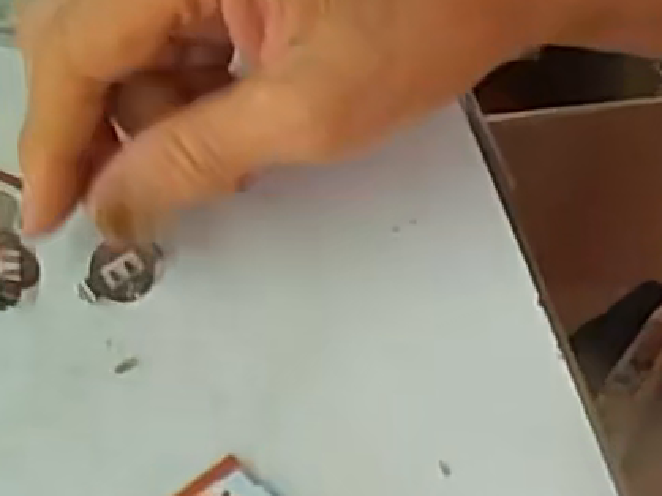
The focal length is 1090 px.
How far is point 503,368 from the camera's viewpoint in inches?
10.53

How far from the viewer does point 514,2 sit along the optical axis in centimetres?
26.4

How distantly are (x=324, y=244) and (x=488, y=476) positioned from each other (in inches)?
3.08

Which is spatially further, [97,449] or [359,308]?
[359,308]

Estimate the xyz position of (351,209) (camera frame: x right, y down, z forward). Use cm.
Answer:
(0.6, -1.0, 29.8)

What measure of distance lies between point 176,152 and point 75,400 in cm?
6.5

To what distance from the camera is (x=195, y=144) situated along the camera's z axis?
10.25 inches

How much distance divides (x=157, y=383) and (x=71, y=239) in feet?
0.17

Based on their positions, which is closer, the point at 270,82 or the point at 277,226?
the point at 270,82

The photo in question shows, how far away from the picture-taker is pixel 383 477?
0.25 metres

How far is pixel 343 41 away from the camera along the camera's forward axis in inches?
9.79

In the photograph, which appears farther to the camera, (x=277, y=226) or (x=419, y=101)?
(x=277, y=226)

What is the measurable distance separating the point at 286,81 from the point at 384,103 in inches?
0.95

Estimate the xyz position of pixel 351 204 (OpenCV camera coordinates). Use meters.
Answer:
(0.006, -0.012, 0.299)

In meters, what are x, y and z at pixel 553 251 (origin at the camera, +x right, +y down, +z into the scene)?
(0.190, 0.004, 0.930)

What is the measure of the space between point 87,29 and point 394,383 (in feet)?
0.36

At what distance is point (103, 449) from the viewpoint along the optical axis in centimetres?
25.2

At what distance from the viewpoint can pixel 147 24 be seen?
0.25 meters

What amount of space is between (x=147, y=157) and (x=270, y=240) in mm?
44

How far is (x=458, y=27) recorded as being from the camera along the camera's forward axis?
25.9 centimetres

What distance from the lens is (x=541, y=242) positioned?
3.055 feet
